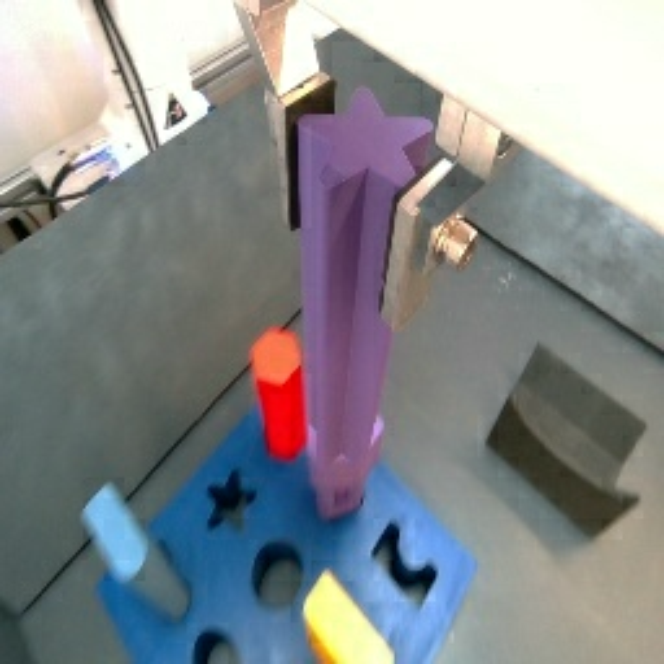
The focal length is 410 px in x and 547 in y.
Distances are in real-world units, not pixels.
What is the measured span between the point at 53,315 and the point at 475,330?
1.543ft

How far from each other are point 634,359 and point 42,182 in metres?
0.89

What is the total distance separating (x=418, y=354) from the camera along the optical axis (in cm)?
50.3

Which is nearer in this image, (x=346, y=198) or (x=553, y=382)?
(x=346, y=198)

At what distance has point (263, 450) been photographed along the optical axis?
0.39 m

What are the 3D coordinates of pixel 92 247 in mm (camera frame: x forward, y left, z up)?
(396, 228, 64)

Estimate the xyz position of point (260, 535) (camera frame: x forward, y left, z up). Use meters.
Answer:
(0.353, 0.055, -0.131)

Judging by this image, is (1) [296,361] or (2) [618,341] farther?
(2) [618,341]

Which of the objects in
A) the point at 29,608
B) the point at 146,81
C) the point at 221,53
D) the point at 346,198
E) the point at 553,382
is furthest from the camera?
the point at 221,53

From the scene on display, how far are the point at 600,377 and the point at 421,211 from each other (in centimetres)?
49.2

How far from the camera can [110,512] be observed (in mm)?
261

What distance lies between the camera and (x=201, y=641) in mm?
325

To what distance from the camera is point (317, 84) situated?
0.426ft

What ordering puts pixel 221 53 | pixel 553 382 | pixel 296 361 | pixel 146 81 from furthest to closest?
pixel 221 53 → pixel 146 81 → pixel 553 382 → pixel 296 361

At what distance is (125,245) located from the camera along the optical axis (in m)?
0.41

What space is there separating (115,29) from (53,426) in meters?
0.34

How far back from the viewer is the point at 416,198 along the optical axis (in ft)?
0.35

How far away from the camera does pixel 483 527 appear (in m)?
0.40

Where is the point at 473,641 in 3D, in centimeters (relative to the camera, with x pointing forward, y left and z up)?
(35.7, -13.2, -20.4)

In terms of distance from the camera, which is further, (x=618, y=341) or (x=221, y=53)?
(x=221, y=53)

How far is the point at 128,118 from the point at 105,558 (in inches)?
15.98

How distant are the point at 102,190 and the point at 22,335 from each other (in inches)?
4.97

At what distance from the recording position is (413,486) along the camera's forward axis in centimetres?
42.4
